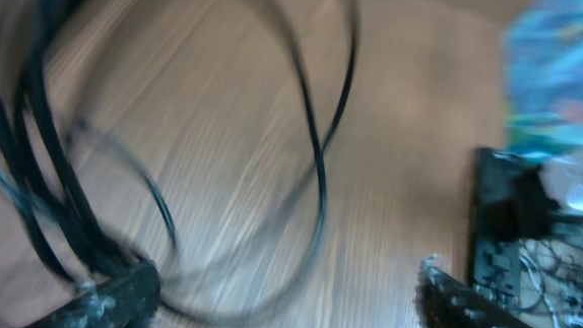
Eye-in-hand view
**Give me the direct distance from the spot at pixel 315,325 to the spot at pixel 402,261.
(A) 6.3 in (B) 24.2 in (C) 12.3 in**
(A)

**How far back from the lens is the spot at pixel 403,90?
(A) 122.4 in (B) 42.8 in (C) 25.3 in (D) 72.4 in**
(C)

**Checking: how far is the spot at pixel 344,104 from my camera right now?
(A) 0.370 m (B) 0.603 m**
(B)

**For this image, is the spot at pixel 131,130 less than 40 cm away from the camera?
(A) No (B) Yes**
(A)

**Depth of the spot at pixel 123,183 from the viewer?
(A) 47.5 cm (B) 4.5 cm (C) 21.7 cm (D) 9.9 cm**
(A)

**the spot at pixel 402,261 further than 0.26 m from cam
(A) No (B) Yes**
(B)

